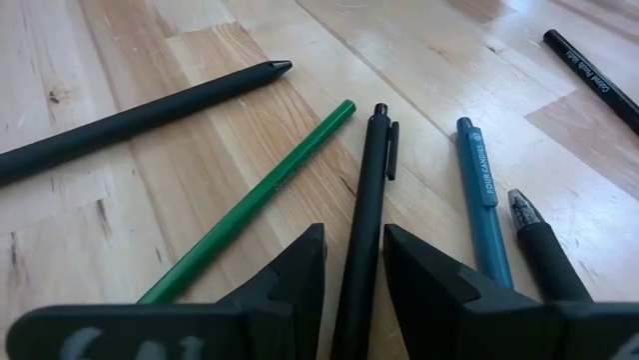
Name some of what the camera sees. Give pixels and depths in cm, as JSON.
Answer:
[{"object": "black pen", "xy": [364, 214], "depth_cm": 11.1}]

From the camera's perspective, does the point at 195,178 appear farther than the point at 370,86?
No

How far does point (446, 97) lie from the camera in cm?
16.0

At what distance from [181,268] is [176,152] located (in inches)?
2.04

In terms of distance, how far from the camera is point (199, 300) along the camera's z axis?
9.8 centimetres

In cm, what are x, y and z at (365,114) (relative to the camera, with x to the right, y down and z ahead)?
(2.0, -3.1, 14.9)

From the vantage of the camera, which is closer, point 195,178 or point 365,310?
point 365,310

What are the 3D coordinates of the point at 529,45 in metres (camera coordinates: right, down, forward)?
(0.124, -0.082, 0.192)

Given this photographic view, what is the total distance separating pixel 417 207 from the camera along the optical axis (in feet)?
0.40

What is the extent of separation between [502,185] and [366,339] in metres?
0.08

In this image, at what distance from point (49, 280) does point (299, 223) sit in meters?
0.08

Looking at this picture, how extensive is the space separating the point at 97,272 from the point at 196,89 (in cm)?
8.3

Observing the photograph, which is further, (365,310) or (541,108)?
(541,108)

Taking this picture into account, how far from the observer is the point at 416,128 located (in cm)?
14.6

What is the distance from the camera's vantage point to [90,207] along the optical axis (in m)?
0.11

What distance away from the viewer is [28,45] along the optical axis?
0.16 metres

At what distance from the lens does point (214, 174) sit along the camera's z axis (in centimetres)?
12.5

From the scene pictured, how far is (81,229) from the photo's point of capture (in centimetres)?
10.9
